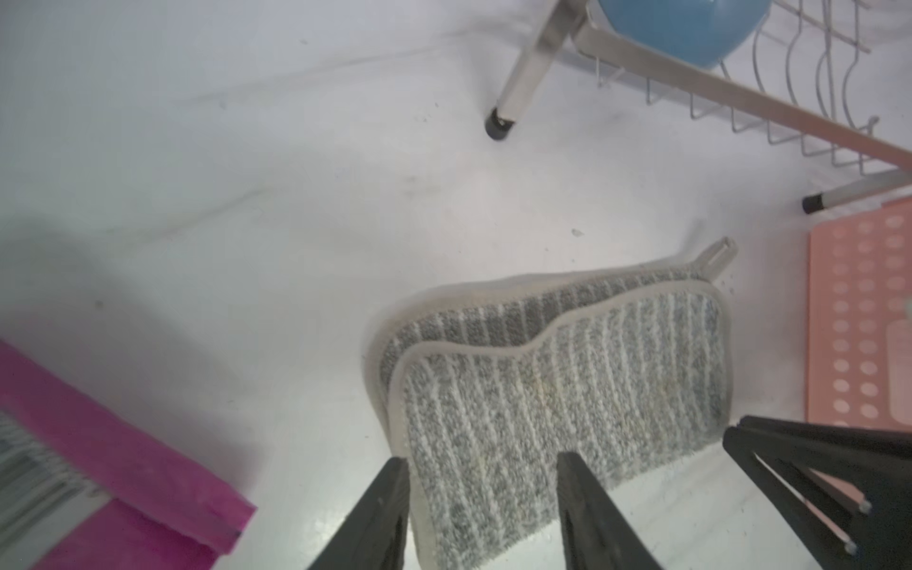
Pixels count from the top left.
Input: Which horizontal direction should the fabric located at (615,388) be moved so that it is in the centre of the image, not off to one side?
Output: Left
Input: Is the rack located at (600,44) currently to the right of your hand? Answer yes or no.
Output: Yes
Input: If someone slid the rack located at (600,44) over to the fabric located at (615,388), would it travel up or down in the frame?
Output: Down
Input: So if the arm pushes the gripper 16cm forward, do the fingertips end up past the fabric located at (615,388) or not? Answer yes or no.
Output: Yes
Input: From the camera's point of view, does the fabric located at (615,388) need to move closer or farther to get to the rack located at (600,44)?
Output: Closer
